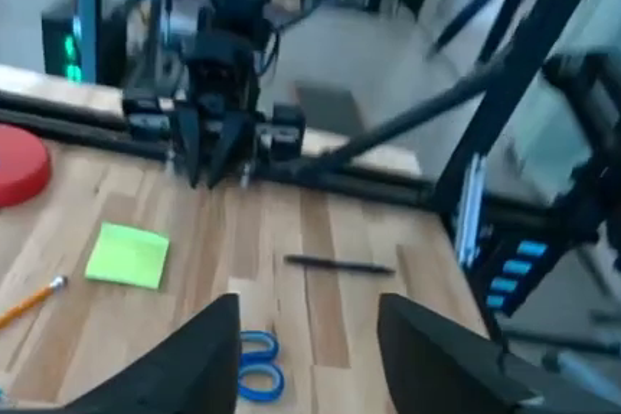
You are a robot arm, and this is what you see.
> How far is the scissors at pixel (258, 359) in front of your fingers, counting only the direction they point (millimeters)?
281 millimeters
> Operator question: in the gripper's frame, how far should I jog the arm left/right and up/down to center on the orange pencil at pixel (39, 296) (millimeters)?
239 millimeters left, then 152 millimeters down
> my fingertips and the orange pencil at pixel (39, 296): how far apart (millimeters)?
416 millimeters
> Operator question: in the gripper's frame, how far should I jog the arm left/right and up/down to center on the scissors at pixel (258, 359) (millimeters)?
28 millimeters left, then 207 millimeters down
